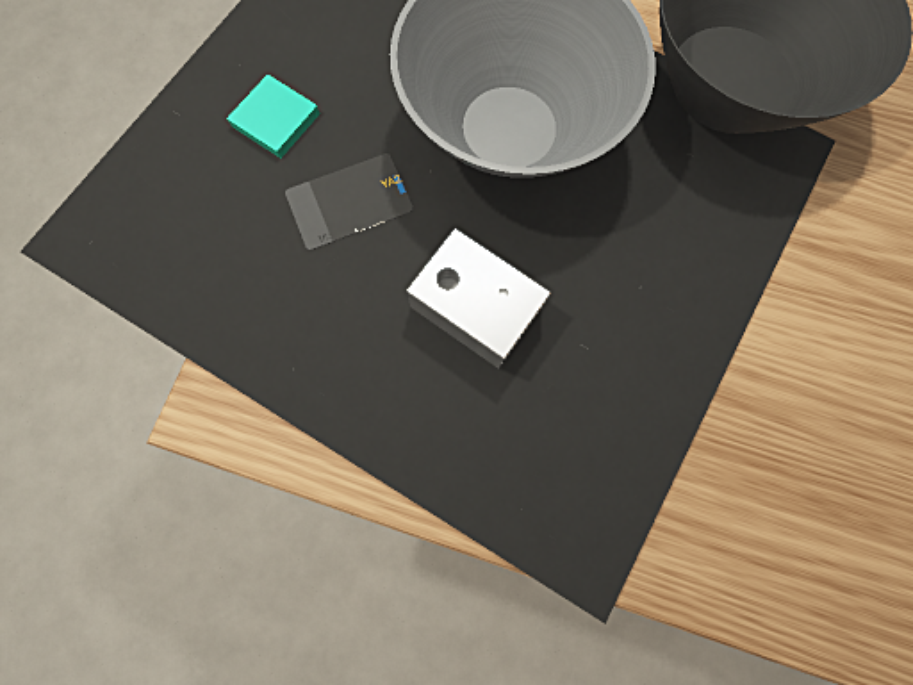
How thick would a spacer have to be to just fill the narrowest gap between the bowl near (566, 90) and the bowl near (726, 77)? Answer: around 16 mm
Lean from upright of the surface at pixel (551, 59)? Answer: around 35°
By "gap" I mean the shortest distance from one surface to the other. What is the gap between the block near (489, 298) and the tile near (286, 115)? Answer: around 154 mm
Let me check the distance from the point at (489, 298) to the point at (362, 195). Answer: around 137 mm
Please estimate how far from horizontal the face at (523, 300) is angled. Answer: around 0°
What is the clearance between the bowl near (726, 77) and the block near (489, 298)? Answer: around 171 mm
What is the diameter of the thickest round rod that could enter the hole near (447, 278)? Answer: around 16 mm
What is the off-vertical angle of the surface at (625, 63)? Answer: around 29°
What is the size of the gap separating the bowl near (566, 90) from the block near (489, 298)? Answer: around 41 mm
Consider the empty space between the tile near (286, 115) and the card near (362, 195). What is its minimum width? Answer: around 27 mm
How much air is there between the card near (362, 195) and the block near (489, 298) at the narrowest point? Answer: around 45 mm
